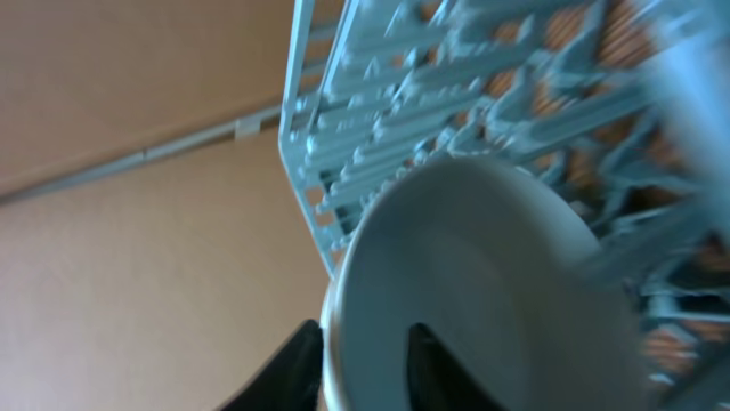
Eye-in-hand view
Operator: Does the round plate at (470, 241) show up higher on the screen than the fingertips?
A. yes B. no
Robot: A. yes
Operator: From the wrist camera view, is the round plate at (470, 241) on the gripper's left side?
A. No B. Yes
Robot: A. No
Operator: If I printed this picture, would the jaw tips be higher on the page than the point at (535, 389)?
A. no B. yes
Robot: B. yes
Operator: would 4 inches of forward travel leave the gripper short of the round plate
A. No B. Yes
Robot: A. No
